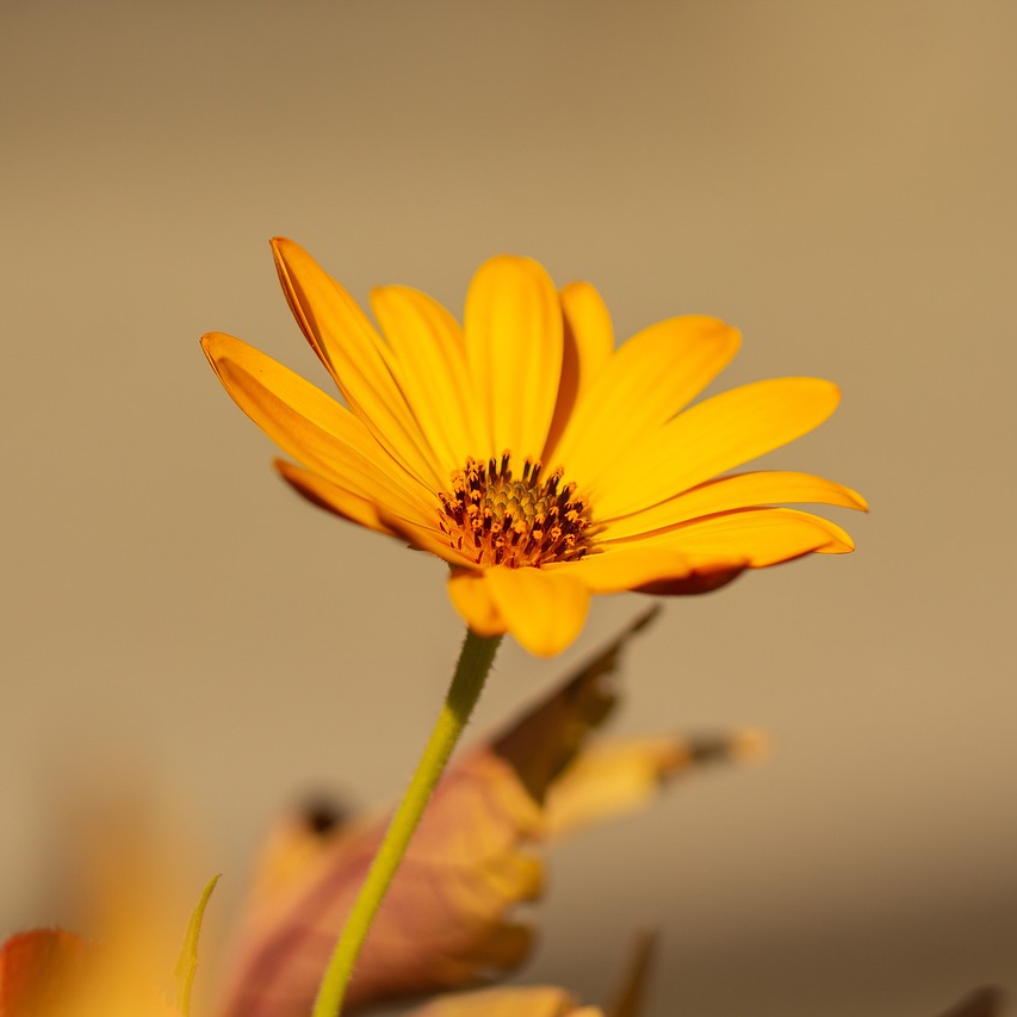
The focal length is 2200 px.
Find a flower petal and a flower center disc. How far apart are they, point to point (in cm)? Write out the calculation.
Flower petal: at (712, 441), depth: about 19.1 cm
Flower center disc: at (513, 515), depth: about 20.5 cm
Offset across the image: about 1.9 cm
Depth offset = 20.5 - 19.1 = 1.4 cm
Straight-line distance = sqrt(offset across the image^2 + depth offset^2) = sqrt(1.9^2 + 1.4^2) = 2.4 cm
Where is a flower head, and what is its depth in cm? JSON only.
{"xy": [537, 445], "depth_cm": 20.2}
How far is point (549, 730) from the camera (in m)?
0.175
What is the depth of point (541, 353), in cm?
19.9
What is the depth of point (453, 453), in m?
0.202
